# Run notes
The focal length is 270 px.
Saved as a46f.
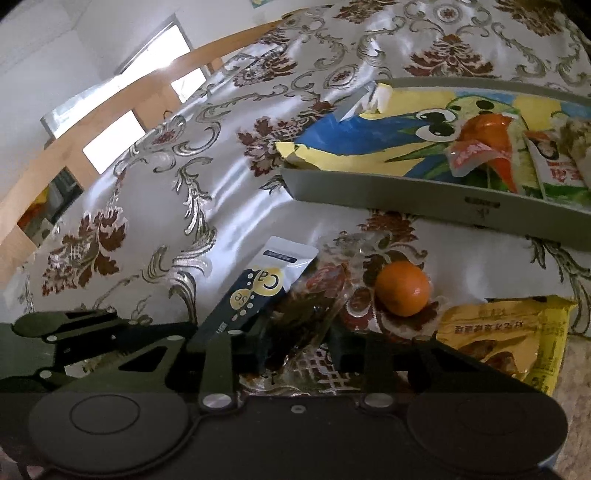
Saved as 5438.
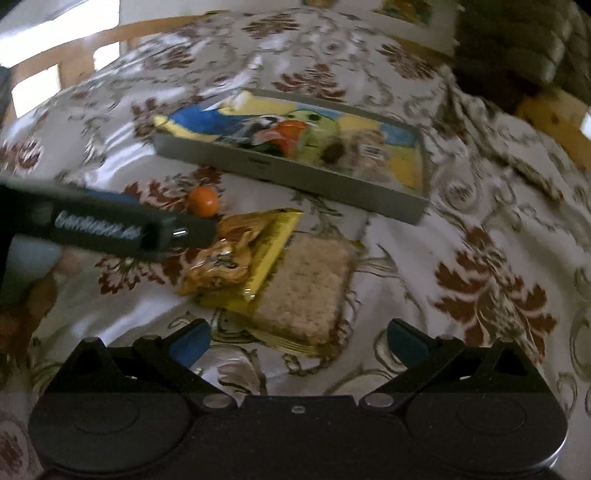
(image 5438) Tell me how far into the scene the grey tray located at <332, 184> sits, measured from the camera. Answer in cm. around 28.2 cm
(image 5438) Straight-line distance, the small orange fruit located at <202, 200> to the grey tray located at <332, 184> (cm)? around 13.5 cm
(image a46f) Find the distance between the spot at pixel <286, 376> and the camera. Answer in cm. around 14.5 cm
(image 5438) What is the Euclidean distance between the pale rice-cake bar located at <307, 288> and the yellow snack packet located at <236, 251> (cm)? around 6.2 cm
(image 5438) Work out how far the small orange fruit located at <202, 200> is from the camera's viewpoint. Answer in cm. around 26.4 cm
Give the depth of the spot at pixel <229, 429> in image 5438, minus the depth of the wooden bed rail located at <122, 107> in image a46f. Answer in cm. -37.8 cm
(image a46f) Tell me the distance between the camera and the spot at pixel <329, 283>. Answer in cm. around 18.2 cm
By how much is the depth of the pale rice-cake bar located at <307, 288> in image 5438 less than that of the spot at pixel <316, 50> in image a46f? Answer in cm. 25.5 cm
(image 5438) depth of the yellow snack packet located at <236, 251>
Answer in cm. around 21.4 cm
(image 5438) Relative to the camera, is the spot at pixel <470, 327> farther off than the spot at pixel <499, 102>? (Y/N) N
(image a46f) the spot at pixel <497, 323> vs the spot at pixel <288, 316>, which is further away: the spot at pixel <288, 316>
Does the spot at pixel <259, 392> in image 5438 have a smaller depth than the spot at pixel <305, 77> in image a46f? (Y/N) Y
